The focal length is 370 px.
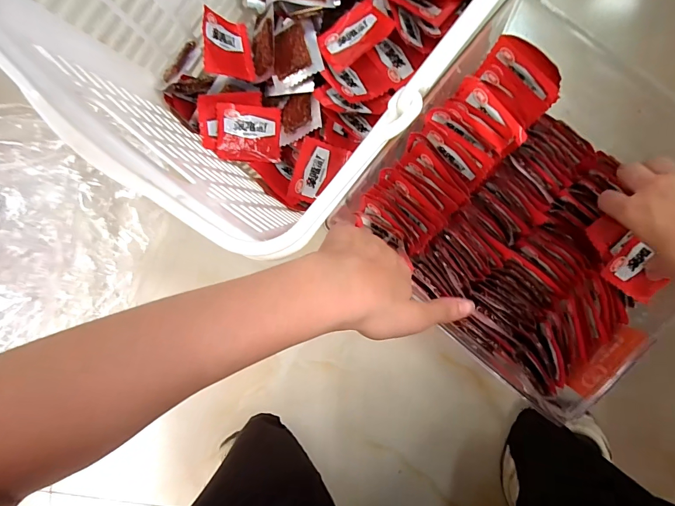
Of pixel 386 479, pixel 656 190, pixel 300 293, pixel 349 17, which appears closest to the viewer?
pixel 300 293

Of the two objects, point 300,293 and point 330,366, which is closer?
point 300,293

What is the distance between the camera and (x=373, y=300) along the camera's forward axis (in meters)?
0.23

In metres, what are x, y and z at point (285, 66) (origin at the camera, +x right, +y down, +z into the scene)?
(-0.054, -0.195, 0.398)

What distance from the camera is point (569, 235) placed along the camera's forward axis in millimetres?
366

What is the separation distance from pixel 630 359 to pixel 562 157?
0.658 feet

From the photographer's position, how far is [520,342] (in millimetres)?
377

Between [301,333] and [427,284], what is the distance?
21.3 cm

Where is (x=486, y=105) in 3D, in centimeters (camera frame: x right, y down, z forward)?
(13.6, -13.5, 34.3)

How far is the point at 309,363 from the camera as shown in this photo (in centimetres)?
46.7

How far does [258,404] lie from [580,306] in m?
0.38

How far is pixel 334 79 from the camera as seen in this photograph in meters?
0.39

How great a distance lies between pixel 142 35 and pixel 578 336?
20.63 inches

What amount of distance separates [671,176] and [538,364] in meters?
0.20

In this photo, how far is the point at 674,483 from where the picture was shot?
38.5cm

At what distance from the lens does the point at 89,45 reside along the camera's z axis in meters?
0.34

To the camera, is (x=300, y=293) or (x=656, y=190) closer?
(x=300, y=293)

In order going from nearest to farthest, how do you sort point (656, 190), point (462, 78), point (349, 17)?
point (656, 190)
point (462, 78)
point (349, 17)

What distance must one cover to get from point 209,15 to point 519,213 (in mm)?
368

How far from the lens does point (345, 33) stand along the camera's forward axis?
391mm

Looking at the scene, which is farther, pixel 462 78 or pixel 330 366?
pixel 330 366

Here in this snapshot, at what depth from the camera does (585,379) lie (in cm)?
34.7

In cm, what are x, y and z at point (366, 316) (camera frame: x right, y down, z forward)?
(1.8, 3.9, 22.6)
